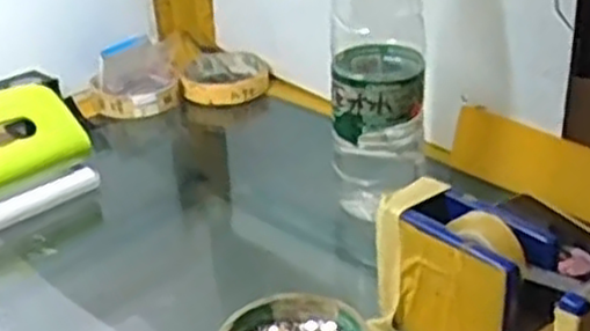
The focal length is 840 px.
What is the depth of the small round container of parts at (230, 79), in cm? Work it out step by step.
Edge pixels: (179, 78), (270, 78)
Physical size: about 9.0 cm
Apparent size = 270 - 179 = 91 px
Depth = focal length * physical size / apparent size = 840 * 9.0 / 91 = 83.1 cm
